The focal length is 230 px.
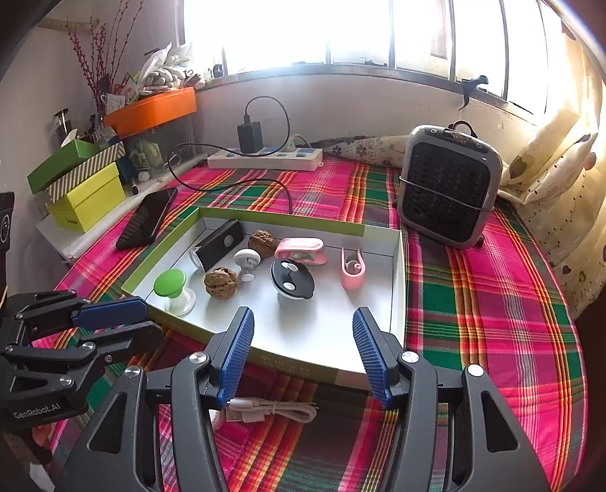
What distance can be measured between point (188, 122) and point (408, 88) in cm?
56.4

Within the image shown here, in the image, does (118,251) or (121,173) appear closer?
(118,251)

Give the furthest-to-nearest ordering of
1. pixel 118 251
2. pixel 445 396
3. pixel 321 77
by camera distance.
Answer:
1. pixel 321 77
2. pixel 118 251
3. pixel 445 396

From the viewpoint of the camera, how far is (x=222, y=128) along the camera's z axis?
0.55 metres

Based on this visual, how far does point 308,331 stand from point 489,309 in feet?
0.61

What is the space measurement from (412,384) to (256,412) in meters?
0.11

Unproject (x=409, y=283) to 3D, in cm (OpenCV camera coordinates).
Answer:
(10.7, 2.9, 21.1)

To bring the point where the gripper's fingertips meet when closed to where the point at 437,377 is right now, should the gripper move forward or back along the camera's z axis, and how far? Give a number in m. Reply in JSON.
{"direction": "back", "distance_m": 0.067}

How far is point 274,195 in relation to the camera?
1.155 ft

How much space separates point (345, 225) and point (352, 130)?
35.1 cm

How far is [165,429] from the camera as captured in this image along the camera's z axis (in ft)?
0.37

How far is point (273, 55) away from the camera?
424 millimetres

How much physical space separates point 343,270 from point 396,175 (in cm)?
31.4

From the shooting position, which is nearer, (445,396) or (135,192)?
(445,396)

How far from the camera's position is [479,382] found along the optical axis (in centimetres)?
5.4

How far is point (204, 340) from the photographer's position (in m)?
0.16

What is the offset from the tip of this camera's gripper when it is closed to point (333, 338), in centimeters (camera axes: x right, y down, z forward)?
(2.4, 3.0, 4.3)

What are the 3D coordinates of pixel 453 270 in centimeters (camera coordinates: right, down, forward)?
(16.8, 1.9, 21.8)

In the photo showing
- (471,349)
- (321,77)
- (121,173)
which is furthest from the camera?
(121,173)

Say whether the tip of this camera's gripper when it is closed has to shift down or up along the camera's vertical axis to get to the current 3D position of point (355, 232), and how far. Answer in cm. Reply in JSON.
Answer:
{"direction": "up", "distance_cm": 5.8}

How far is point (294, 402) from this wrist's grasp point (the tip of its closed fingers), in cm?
6.6

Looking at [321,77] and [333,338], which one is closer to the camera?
[333,338]

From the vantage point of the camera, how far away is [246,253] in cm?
21.6

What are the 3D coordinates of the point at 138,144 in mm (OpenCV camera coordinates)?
(-428, -288, 448)

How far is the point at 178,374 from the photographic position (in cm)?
6.5

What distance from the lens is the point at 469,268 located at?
21.8 cm

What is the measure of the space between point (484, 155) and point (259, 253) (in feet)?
0.84
